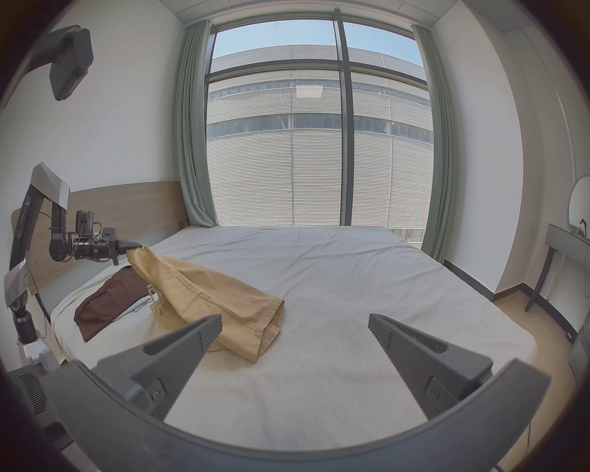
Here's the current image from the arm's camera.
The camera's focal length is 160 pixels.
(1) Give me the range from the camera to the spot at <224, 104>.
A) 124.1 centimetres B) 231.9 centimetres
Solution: A)
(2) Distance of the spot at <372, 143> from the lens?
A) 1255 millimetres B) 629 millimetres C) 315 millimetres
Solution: A)
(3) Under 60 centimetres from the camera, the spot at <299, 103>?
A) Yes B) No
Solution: B)
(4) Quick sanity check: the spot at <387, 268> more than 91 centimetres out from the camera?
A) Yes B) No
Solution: B)
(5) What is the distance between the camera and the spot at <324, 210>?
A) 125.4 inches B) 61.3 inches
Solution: B)
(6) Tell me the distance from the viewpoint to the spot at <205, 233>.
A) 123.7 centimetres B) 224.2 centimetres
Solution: A)
